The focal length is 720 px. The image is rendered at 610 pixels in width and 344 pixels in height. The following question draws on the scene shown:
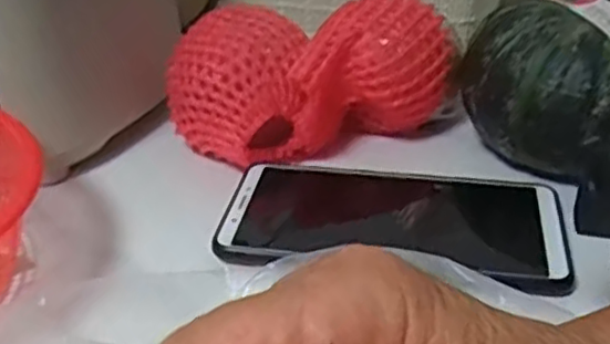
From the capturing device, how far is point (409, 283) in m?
0.156

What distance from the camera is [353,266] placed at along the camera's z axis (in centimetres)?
15.8

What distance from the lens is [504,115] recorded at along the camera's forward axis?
356 millimetres

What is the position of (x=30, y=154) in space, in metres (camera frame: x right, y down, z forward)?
(-0.118, -0.008, 0.309)

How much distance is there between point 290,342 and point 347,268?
0.021 metres

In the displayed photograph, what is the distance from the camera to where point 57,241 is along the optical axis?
34.4 centimetres

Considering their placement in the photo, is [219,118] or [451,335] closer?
[451,335]

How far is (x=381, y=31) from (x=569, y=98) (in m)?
0.102

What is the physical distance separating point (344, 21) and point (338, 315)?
0.252 m

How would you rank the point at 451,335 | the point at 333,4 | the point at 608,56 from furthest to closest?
the point at 333,4, the point at 608,56, the point at 451,335

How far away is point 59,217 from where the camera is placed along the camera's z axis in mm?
362

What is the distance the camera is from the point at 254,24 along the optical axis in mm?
389

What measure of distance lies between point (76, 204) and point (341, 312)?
252mm

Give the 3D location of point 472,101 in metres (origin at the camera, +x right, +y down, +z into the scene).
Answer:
(0.087, -0.037, 0.378)

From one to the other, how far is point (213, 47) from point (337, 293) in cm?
24.7

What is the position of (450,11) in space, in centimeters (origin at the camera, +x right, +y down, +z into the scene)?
(9.0, -9.9, 45.0)

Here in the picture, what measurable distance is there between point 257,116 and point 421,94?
89mm

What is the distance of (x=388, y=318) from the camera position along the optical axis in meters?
0.151

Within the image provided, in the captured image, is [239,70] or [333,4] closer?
[239,70]

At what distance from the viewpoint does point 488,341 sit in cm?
15.4

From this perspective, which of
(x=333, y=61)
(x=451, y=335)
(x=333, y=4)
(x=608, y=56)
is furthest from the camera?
(x=333, y=4)

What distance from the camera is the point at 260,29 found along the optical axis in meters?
0.386
